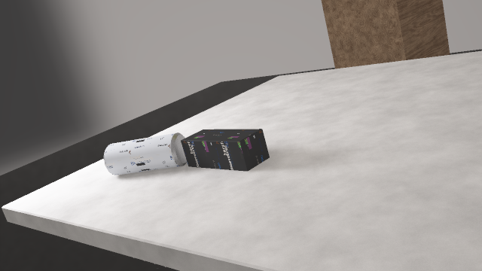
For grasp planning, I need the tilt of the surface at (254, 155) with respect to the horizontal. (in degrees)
90 deg
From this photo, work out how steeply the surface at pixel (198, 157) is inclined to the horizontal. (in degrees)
90 deg
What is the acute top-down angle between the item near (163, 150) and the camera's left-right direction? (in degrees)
19 deg
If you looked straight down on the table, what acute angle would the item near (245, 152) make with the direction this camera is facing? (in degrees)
43 deg
